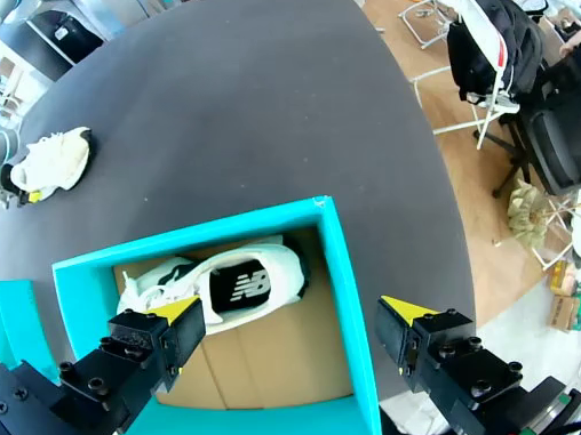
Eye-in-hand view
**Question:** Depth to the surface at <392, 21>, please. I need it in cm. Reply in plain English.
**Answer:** In camera coordinates, the surface at <392, 21> has a depth of 120.0 centimeters.

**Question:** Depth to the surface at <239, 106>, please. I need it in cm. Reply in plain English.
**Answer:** In camera coordinates, the surface at <239, 106> has a depth of 36.2 centimeters.

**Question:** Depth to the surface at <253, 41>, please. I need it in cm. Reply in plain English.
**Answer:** In camera coordinates, the surface at <253, 41> has a depth of 37.9 centimeters.

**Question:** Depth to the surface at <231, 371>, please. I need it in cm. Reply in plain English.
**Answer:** In camera coordinates, the surface at <231, 371> has a depth of 31.1 centimeters.

